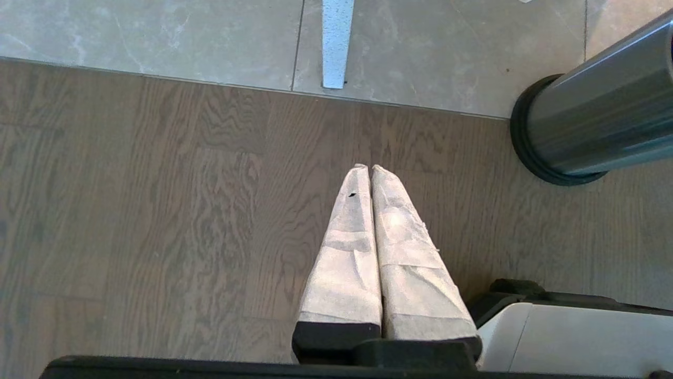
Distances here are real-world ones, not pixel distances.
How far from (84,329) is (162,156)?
0.35 metres

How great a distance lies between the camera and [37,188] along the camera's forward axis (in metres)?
0.66

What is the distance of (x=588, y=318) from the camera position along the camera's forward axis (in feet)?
1.36

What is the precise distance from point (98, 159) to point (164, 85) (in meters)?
0.19

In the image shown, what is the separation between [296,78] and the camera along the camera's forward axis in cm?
70.2

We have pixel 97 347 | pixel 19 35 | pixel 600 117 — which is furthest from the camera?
pixel 19 35

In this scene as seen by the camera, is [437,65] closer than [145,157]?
No

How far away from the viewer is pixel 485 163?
27.63 inches

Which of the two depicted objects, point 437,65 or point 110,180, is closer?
point 110,180

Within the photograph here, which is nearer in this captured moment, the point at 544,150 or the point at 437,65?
the point at 544,150

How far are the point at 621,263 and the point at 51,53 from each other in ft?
4.03

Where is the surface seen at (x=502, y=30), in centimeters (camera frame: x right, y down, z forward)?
(36.0, -35.8, 73.5)

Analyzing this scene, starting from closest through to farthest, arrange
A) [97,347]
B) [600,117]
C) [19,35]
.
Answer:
[600,117], [97,347], [19,35]

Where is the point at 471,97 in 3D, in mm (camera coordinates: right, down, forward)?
(282, -205, 715)

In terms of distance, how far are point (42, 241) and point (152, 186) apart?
0.23 metres

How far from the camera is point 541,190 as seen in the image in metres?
0.70

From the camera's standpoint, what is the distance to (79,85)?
67.6cm

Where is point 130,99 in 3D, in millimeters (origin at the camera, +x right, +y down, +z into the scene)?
(-412, -191, 678)

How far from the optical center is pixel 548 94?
2.074 ft

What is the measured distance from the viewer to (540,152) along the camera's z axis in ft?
2.19

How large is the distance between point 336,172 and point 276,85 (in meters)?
0.22

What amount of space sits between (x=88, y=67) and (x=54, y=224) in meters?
0.32

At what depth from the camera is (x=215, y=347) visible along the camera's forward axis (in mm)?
636
